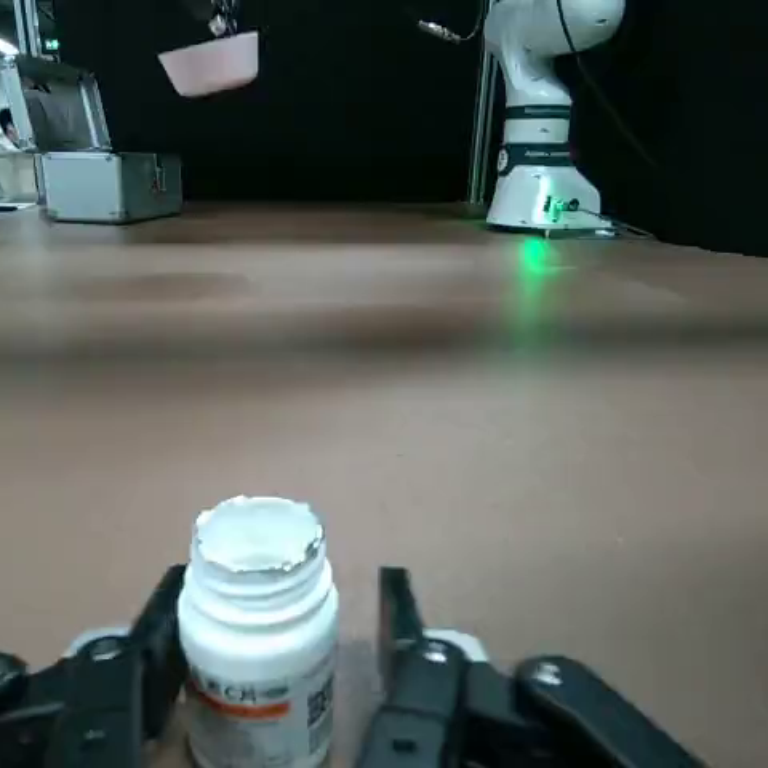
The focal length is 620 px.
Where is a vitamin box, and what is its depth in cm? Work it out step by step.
Pixel: (256, 632)
Endpoints: (180, 632), (336, 632)
Size in the image = 336 - 180 = 156 px
True size: about 3.0 cm
Depth = focal length * true size / size in the image = 620 * 3.0 / 156 = 11.9 cm
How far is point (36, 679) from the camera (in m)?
0.108
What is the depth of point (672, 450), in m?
0.286
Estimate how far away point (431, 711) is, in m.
0.084
